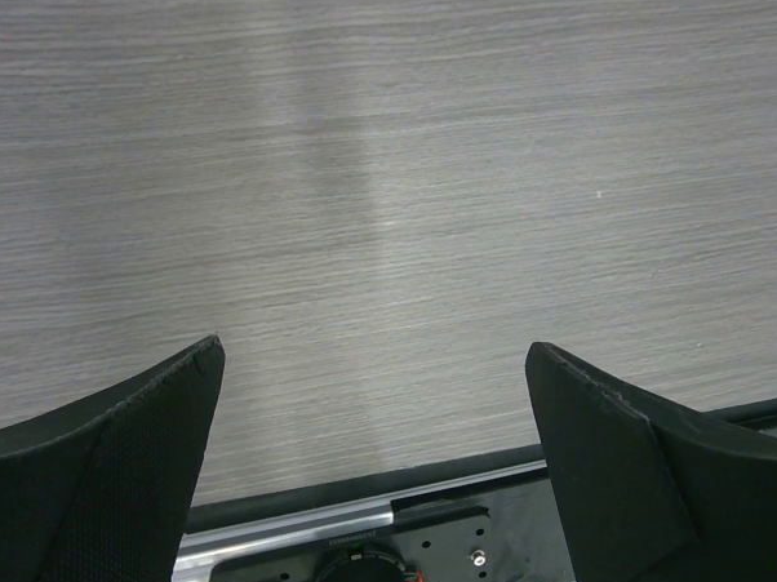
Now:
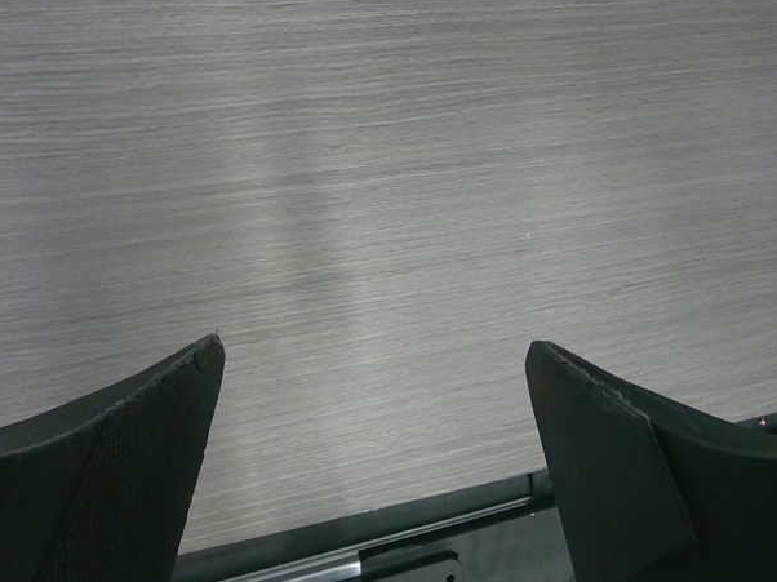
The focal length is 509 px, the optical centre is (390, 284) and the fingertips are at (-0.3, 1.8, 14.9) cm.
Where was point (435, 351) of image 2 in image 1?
[483, 317]
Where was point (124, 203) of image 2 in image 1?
[149, 148]
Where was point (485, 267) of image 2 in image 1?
[547, 229]
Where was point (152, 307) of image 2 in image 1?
[184, 265]
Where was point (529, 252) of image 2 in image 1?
[597, 213]
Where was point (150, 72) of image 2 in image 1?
out of view
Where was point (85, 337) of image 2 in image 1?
[115, 294]
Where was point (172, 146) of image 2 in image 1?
[200, 82]
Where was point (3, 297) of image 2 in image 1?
[24, 251]
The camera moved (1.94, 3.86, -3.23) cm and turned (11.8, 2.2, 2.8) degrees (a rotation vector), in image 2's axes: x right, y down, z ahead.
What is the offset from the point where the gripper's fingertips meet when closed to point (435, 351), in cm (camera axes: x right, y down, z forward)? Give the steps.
Same point in image 1: (483, 317)
Lens distortion: small
With the camera's turn undone = (483, 317) rotated by (-11.8, -2.2, -2.8) degrees = (470, 420)
Shift in y = 420 − 351 = 69 px
Pixels from centre = 420 − 284 = 136 px
Depth = (focal length × move down − pixels from centre × move ahead) / shift = (509 × 3.86 − 136 × (-3.23)) / 69 = (1964.74 − (-439.28)) / 69 = 2404.02 / 69 = 34.8 cm
Right of the camera = (x − centre x) × depth / focal length = (435 − 390) × 34.8 / 509 = 3.1 cm
Down from the camera = (y − centre y) × depth / focal length = (351 − 284) × 34.8 / 509 = 4.6 cm
From the fingertips = (right, down, depth) − fingertips = (3.1, 4.6, 34.8) − (-0.3, 1.8, 14.9) = (3.4, 2.8, 19.9) cm
Is that point where the fingertips would close? no
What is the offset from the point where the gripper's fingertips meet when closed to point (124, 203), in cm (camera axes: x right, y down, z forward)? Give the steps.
Same point in image 1: (149, 148)
Lens distortion: small
With the camera's turn undone = (149, 148) rotated by (-11.8, -2.2, -2.8) degrees = (129, 266)
Shift in y = 266 − 203 = 63 px
Pixels from centre = 266 − 284 = -18 px
Depth = (focal length × move down − pixels from centre × move ahead) / shift = (509 × 3.86 − (-18) × (-3.23)) / 63 = (1964.74 − 58.14) / 63 = 1906.6 / 63 = 30.3 cm
Right of the camera ≈ -16.1 cm
Down from the camera ≈ -4.9 cm
From the fingertips = (right, down, depth) − fingertips = (-16.1, -4.9, 30.3) − (-0.3, 1.8, 14.9) = (-15.8, -6.7, 15.4) cm
Is that point where the fingertips would close? no
